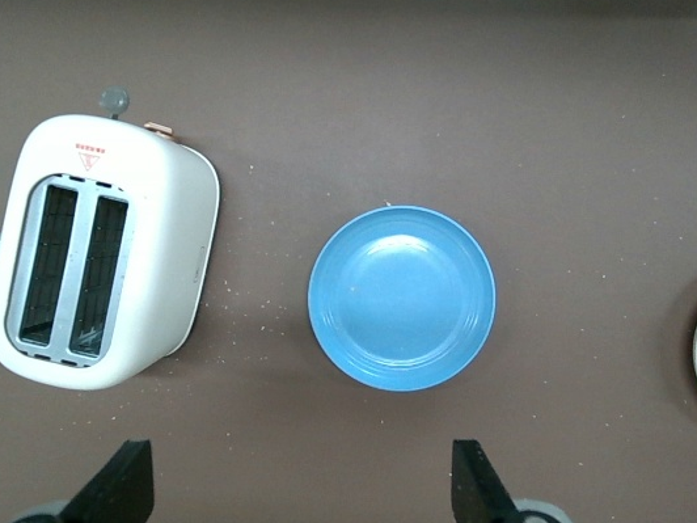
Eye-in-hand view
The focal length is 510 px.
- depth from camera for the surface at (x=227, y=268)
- The surface at (x=227, y=268) sits about 0.560m away.
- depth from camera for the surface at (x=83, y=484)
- The surface at (x=83, y=484) sits about 0.571m away.
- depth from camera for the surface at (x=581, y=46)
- The surface at (x=581, y=46) sits about 0.554m away.
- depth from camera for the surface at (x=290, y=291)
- The surface at (x=290, y=291) sits about 0.563m away.
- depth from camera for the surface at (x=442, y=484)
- The surface at (x=442, y=484) sits about 0.579m away.
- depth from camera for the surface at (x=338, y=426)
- The surface at (x=338, y=426) sits about 0.573m away.
